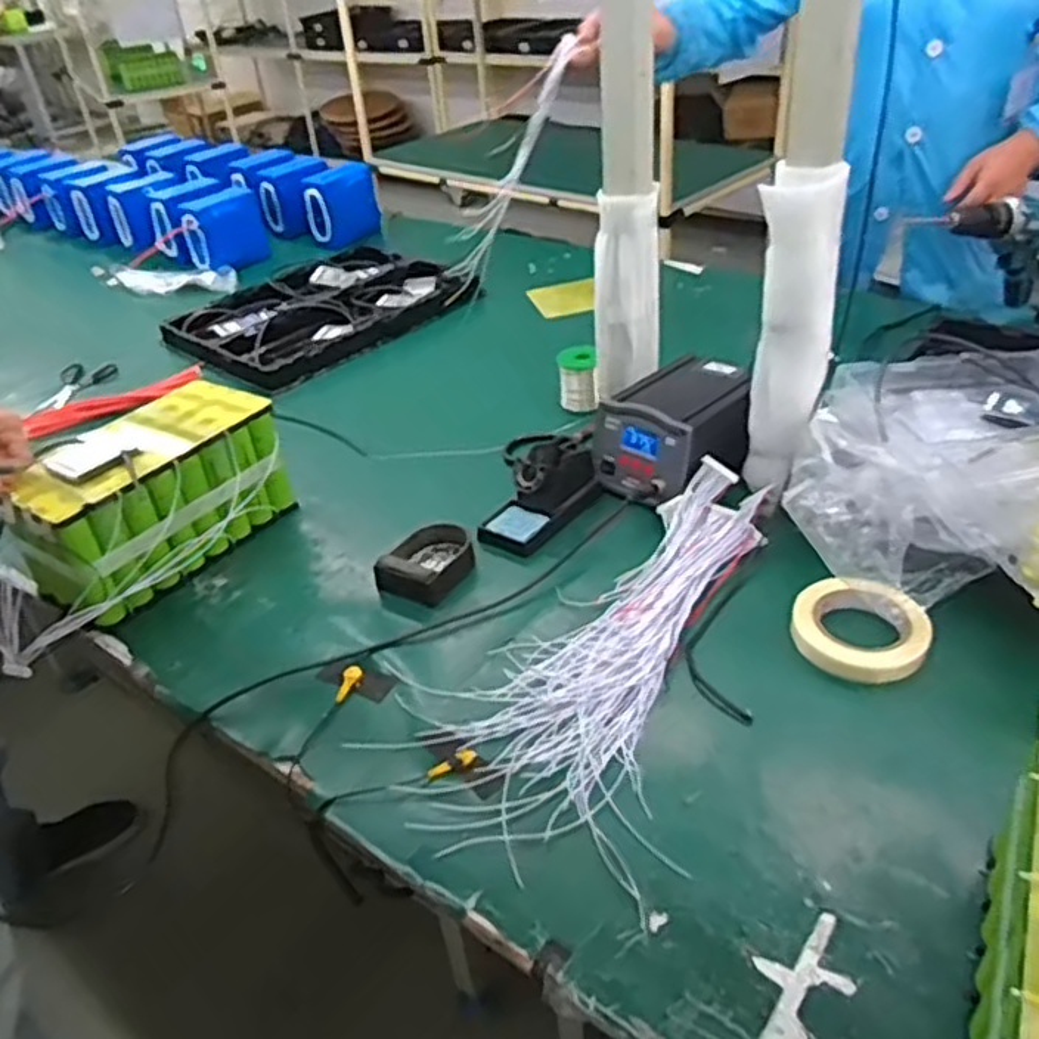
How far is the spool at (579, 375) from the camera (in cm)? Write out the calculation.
Edge pixels: (576, 345), (581, 414)
Physical span ≈ 9.4 cm
Span in the image = √((581 - 576)² + (414 - 345)²) = 69 px
Focal length ≈ 870 px
Distance = focal length × physical span / span in the image = 870 × 9.4 / 69 = 118.5 cm
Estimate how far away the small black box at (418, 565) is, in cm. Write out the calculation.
Edge pixels: (373, 565), (474, 565)
Physical span ≈ 10.8 cm
Span in the image = 474 - 373 = 101 px
Distance = focal length × physical span / span in the image = 870 × 10.8 / 101 = 93.0 cm
